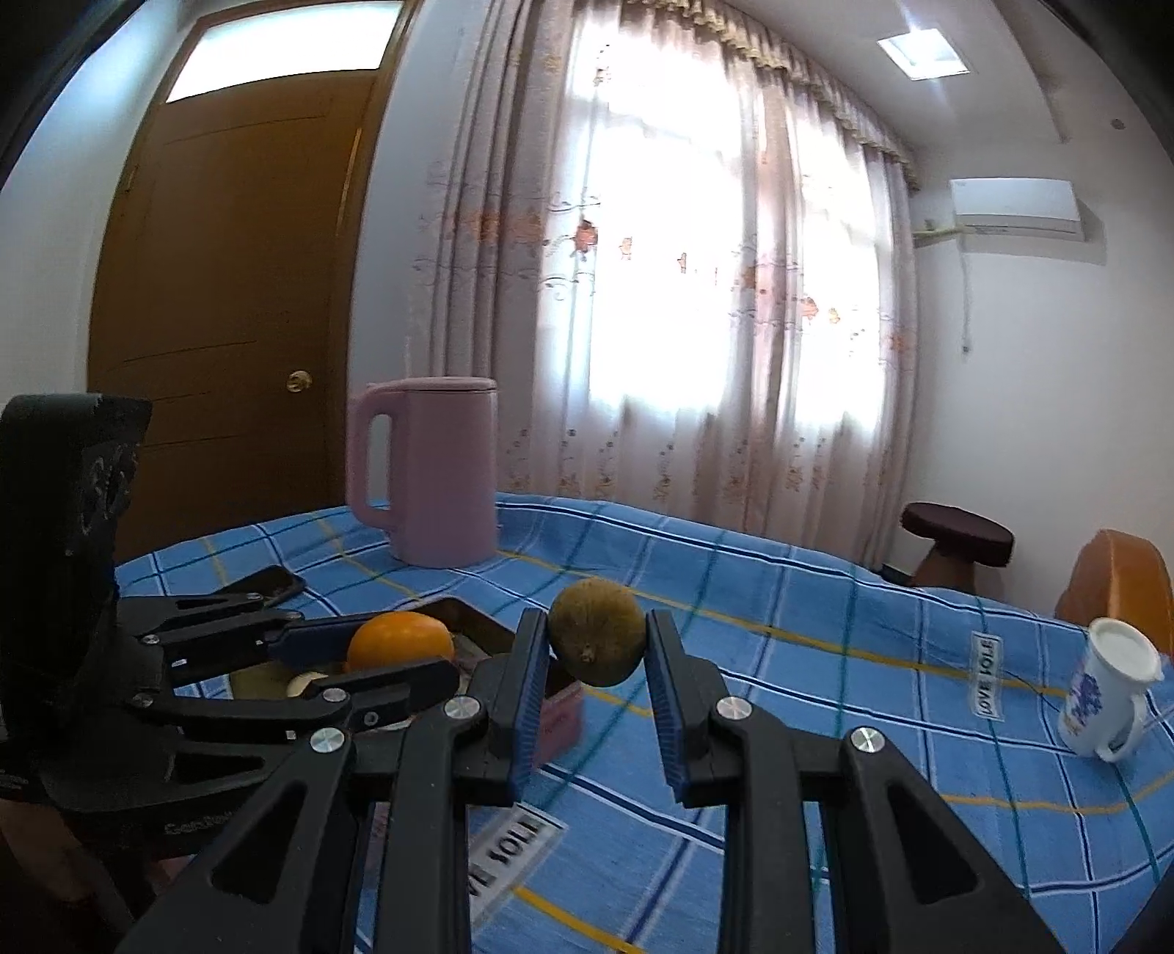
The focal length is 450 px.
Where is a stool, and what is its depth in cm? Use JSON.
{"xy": [963, 538], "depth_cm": 139.9}
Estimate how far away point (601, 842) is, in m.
0.18
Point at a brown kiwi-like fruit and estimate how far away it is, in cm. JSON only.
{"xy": [596, 617], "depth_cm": 10.9}
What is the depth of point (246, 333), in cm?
79.0
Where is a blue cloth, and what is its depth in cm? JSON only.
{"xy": [813, 637], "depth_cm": 37.1}
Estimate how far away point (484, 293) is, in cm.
99.5
